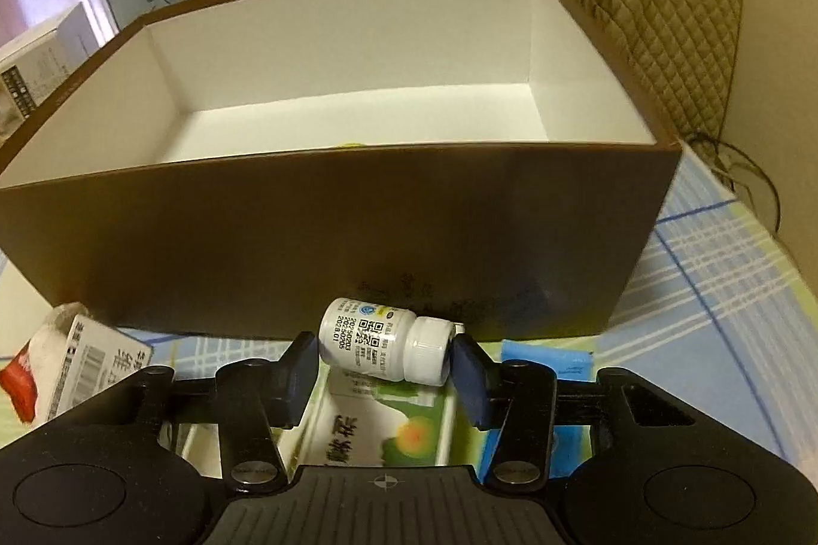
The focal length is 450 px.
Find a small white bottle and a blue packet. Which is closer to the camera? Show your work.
Small white bottle: at (384, 341), depth ≈ 13.6 cm
Blue packet: at (570, 364), depth ≈ 19.2 cm
Compare the depths: 13.6 < 19.2
Closer to the camera: small white bottle
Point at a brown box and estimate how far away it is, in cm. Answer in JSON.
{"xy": [181, 188], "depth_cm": 14.5}
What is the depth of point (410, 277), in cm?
17.5
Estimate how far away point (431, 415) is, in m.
0.16
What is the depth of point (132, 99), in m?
0.32
